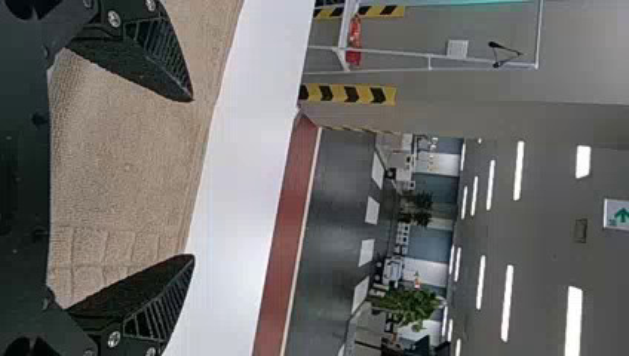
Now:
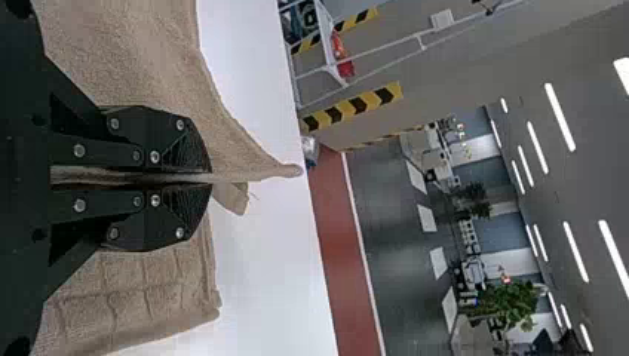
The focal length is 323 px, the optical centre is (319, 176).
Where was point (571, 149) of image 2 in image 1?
[515, 198]
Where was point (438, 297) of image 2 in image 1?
[354, 281]
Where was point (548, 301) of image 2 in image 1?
[441, 313]
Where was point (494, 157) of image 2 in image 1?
[452, 177]
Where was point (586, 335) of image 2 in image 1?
[458, 349]
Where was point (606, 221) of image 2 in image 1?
[513, 267]
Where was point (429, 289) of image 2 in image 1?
[349, 272]
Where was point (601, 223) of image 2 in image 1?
[509, 267]
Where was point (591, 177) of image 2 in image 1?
[519, 227]
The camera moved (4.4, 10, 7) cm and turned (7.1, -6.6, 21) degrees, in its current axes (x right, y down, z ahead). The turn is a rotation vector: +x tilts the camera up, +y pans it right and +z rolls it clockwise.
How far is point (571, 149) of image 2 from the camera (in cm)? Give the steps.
Match in image 1: (515, 198)
Lens distortion: small
With the camera's turn undone = (515, 198) rotated by (-7.1, 6.6, -21) degrees = (572, 156)
Disparity in y = 156 - 149 = 7 px, too small to triangulate
Estimated depth ≈ 528.5 cm
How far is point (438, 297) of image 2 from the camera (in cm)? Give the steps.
Match in image 1: (354, 281)
Lens distortion: small
With the camera's turn undone = (354, 281) rotated by (-7.1, 6.6, -21) degrees = (440, 301)
Disparity in y = 301 - 297 = 4 px, too small to triangulate
Estimated depth ≈ 574.1 cm
